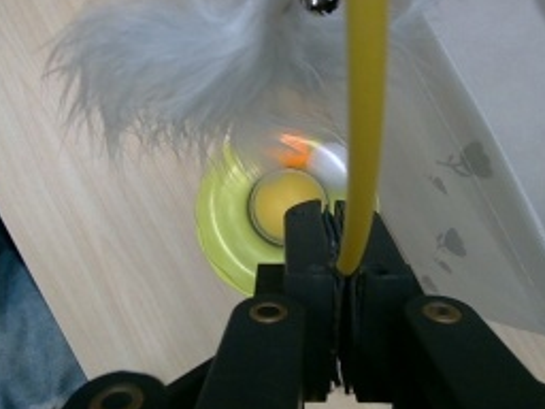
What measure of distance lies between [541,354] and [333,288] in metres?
0.399

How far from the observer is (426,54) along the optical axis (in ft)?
0.692

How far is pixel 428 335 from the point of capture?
6.6 cm

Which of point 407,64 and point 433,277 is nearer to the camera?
point 407,64

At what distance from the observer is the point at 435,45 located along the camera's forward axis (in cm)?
20.4

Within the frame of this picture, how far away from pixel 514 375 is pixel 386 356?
0.027 meters

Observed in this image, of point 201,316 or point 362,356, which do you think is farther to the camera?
point 201,316

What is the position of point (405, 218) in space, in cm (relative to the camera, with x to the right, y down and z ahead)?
(9.9, 1.0, 34.2)

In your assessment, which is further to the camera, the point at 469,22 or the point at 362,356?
the point at 469,22

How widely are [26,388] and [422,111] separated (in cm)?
38.7

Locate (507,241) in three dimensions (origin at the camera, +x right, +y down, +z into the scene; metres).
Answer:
(0.114, 0.018, 0.220)

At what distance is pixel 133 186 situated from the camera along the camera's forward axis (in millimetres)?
392

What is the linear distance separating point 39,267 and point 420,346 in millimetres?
388

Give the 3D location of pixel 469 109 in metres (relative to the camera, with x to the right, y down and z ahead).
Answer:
(0.088, -0.042, 0.203)

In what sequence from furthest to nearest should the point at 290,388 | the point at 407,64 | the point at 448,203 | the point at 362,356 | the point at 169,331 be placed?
the point at 169,331
the point at 448,203
the point at 407,64
the point at 362,356
the point at 290,388

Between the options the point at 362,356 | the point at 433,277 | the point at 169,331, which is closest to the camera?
the point at 362,356

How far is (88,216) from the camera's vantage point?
39.0cm

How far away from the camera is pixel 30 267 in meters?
0.387

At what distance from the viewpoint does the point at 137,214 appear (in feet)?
1.282

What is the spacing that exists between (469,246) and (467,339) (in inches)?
8.43

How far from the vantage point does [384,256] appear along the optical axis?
0.087 metres

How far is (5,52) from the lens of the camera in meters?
0.397

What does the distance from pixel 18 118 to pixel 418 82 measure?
331 mm
